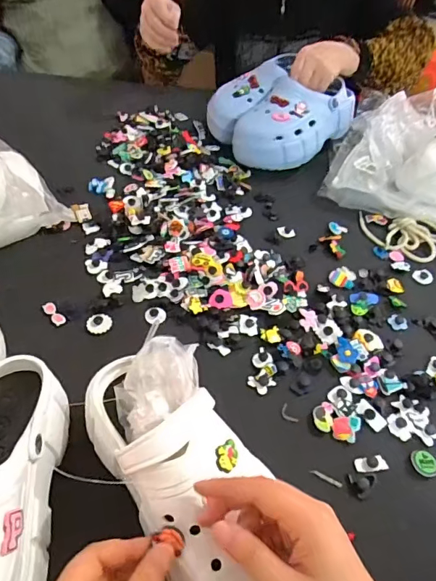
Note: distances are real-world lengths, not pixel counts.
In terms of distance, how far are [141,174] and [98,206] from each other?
0.105 metres

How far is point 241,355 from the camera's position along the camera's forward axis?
51.4 centimetres

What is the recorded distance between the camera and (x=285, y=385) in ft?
1.610

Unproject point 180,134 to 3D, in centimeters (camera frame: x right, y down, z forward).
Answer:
(-6.7, -28.1, 79.8)

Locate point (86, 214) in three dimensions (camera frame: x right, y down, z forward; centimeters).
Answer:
(-19.4, -11.3, 65.3)

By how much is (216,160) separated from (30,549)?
24.57 inches

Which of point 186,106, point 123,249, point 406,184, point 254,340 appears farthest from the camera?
point 186,106

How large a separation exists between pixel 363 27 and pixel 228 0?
0.314 metres

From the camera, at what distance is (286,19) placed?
0.985 m

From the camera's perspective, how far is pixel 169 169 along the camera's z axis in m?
0.749

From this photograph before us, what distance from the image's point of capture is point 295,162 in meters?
0.747

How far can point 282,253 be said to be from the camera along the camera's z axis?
643 millimetres

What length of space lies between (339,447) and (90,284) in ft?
1.159

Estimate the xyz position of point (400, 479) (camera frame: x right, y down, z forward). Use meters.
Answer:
(0.178, 0.185, 0.432)

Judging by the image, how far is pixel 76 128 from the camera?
0.869 m

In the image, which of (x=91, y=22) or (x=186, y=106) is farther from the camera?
(x=91, y=22)

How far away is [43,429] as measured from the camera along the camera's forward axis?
0.363 meters

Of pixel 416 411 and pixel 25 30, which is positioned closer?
pixel 416 411

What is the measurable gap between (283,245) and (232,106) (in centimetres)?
30.1

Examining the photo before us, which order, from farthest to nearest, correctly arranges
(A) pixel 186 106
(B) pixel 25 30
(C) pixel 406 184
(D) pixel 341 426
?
(B) pixel 25 30 → (A) pixel 186 106 → (C) pixel 406 184 → (D) pixel 341 426

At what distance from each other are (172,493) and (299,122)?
0.623m

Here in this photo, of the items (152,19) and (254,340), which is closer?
(254,340)

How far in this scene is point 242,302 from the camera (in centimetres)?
55.8
